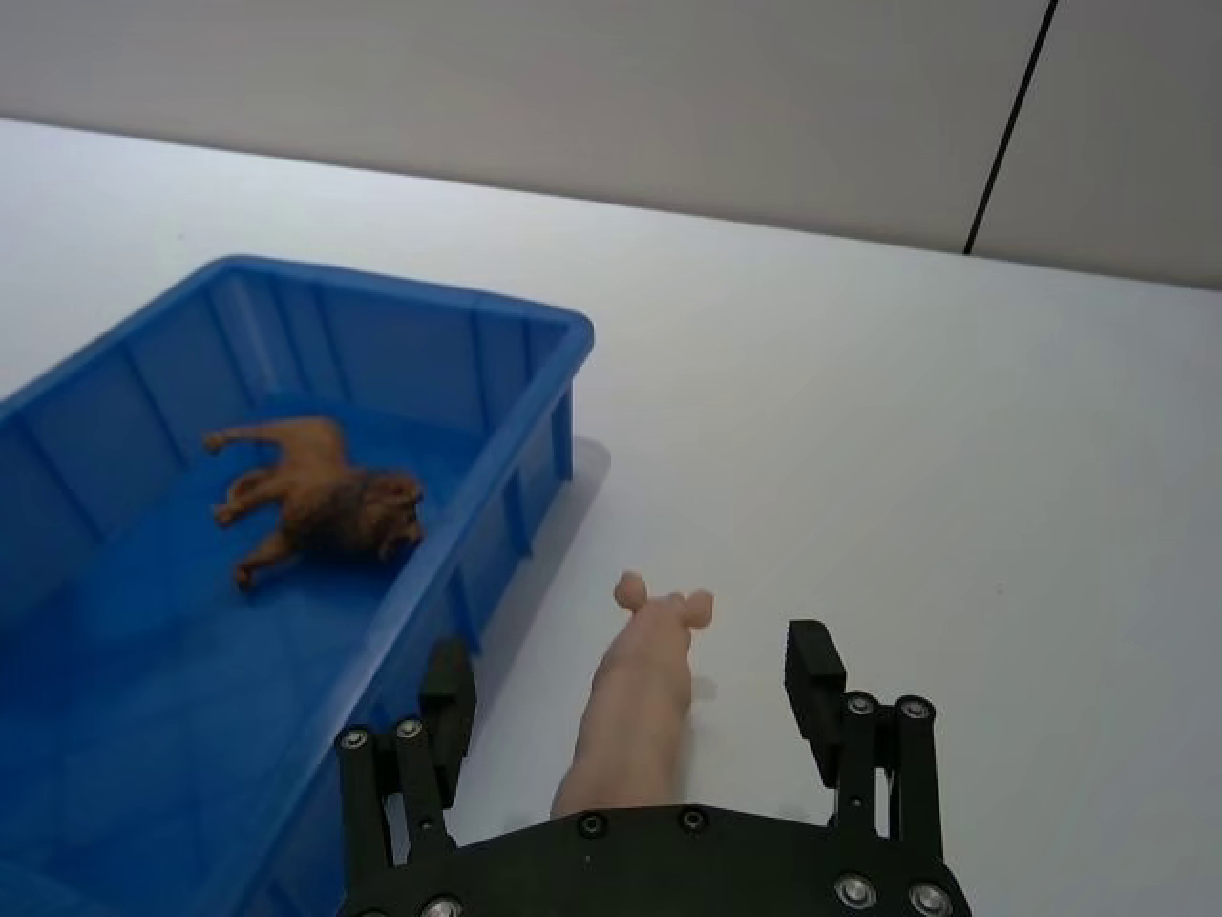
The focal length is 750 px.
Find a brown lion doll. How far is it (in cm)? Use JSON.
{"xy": [340, 507], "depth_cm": 27.8}
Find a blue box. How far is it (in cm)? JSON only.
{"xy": [176, 705], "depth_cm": 25.0}
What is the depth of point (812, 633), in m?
0.169
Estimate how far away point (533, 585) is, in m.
0.293
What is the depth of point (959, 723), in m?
0.252
